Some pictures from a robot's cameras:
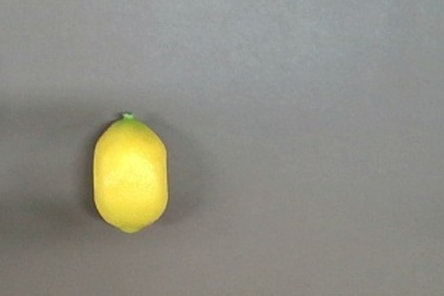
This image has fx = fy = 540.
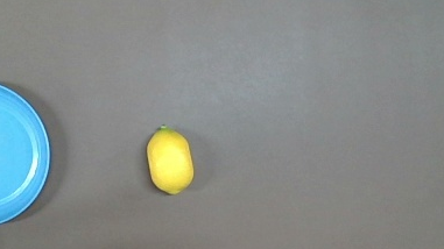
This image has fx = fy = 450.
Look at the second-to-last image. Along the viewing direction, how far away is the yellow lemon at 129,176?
It's about 404 millimetres away.

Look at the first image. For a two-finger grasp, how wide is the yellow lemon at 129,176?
Something like 59 millimetres.

